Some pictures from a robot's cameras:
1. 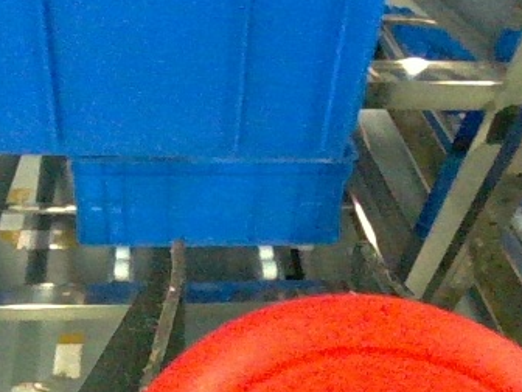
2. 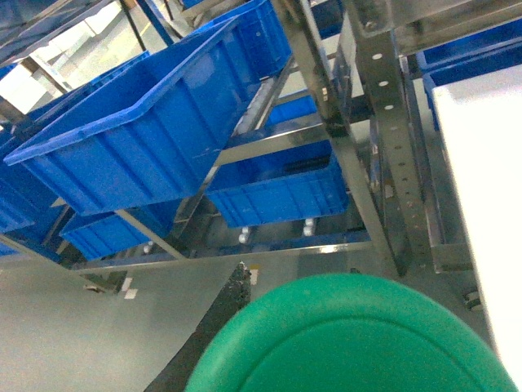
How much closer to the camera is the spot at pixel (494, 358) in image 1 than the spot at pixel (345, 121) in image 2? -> 513mm
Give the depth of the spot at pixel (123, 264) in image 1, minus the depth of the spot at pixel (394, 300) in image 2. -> 913mm
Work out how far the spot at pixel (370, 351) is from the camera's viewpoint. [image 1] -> around 78mm
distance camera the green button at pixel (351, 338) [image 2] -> around 64mm
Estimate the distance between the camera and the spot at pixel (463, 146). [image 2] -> around 359mm
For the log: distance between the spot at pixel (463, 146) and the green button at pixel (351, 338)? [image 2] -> around 368mm
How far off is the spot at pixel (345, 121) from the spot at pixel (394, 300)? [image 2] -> around 559mm
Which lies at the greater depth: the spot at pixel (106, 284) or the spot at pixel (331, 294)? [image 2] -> the spot at pixel (106, 284)
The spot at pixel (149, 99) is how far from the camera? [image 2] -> around 469mm
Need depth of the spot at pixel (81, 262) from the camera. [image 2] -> around 1479mm
